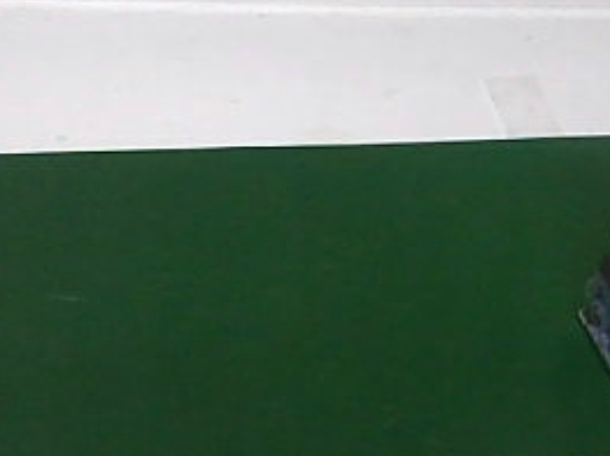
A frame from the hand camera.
Does the surface at column 292, row 131 appear deeper in the image than the surface at column 185, row 224? Reply YES or NO. YES
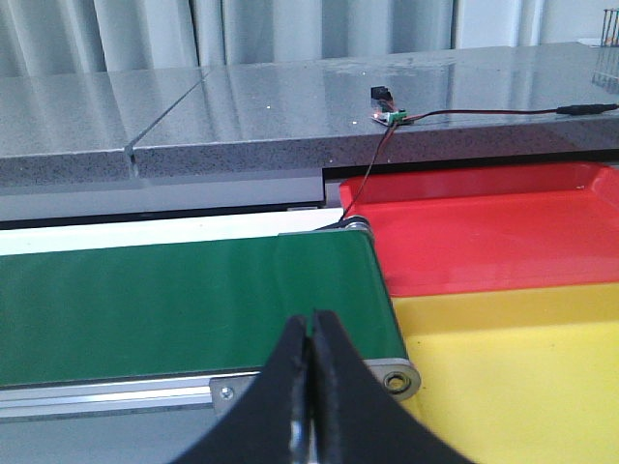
Does the surface at column 292, row 346 appear deeper in the image than the surface at column 616, row 350? Reply YES or NO. NO
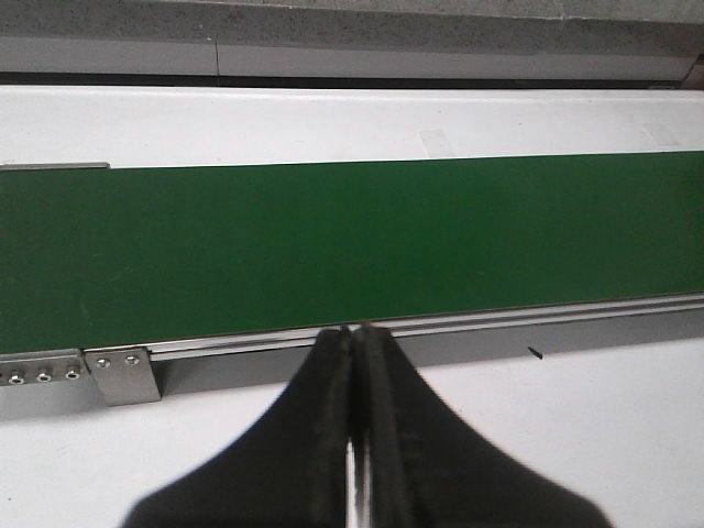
Does the surface at column 553, row 497 appear deeper in the image than the surface at column 579, row 91? Reply YES or NO. NO
